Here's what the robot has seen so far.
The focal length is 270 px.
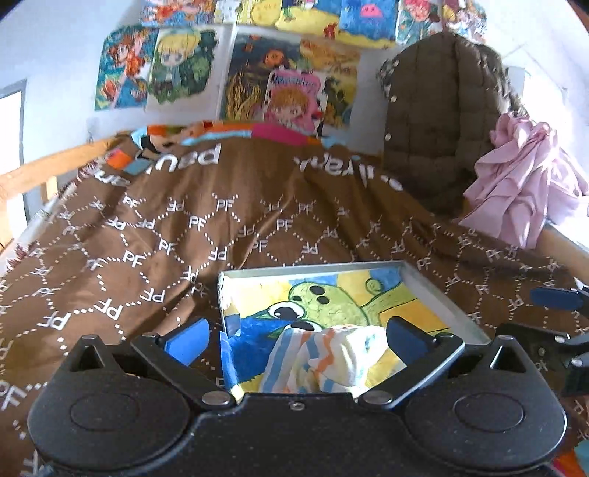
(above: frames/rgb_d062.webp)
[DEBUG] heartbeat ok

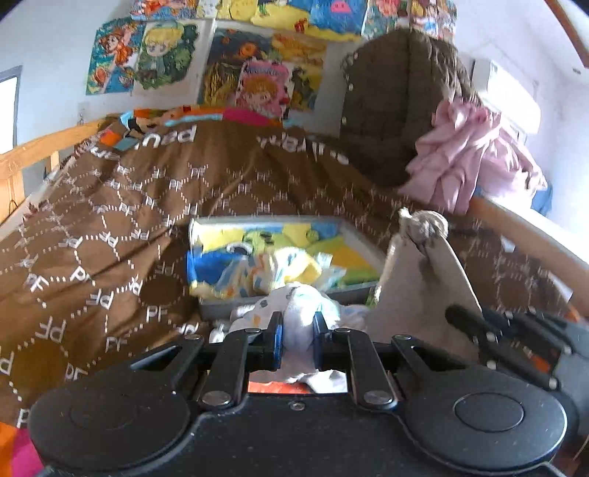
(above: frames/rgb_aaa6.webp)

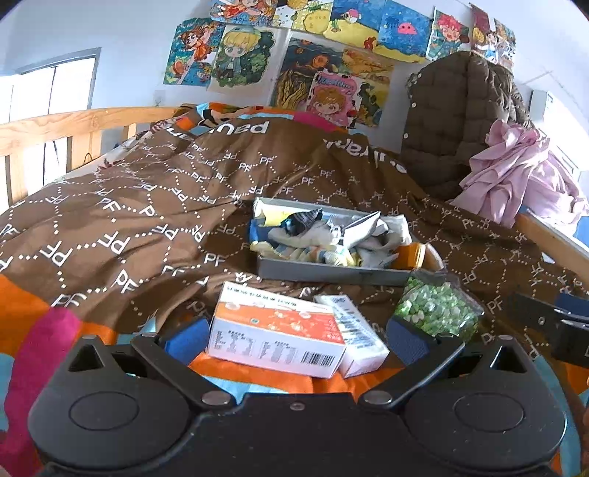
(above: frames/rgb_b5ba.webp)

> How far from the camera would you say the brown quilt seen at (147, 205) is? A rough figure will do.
361 millimeters, roughly.
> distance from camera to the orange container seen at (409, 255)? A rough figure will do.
417 millimeters, roughly.
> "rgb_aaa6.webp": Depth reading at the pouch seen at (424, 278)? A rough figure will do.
Roughly 224 millimeters.
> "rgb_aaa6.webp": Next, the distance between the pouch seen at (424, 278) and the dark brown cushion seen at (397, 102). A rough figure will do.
roughly 805 millimeters
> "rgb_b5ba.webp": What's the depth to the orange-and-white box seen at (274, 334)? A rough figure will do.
231 millimeters.
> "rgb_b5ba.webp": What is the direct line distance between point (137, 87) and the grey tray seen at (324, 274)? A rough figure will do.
About 1363 millimeters.
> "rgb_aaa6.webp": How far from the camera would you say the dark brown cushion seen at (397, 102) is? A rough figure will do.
Roughly 786 millimeters from the viewpoint.
